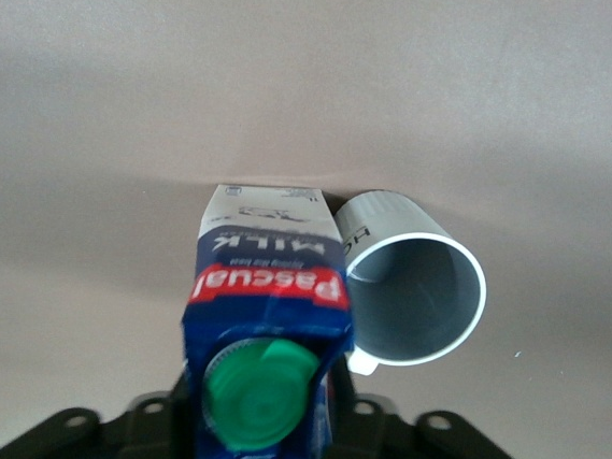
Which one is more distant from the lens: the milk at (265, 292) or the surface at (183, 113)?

surface at (183, 113)

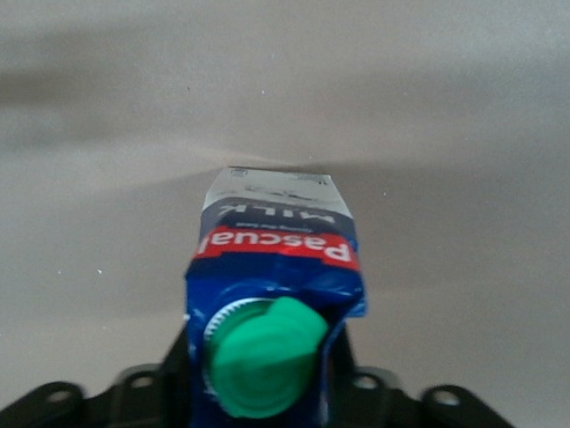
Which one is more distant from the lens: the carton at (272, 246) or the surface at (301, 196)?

surface at (301, 196)

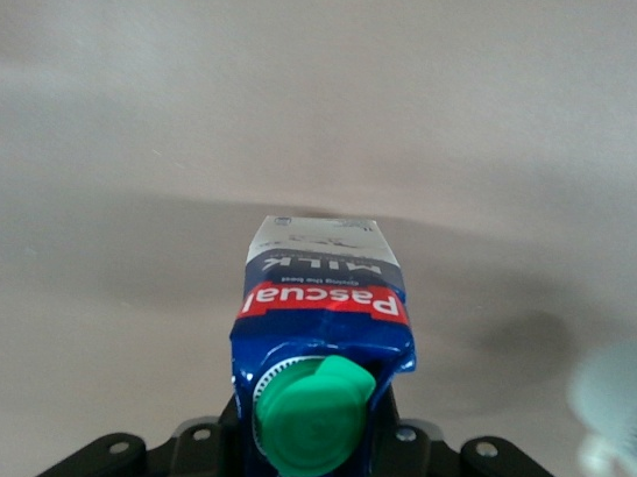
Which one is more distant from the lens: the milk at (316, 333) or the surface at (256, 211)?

surface at (256, 211)

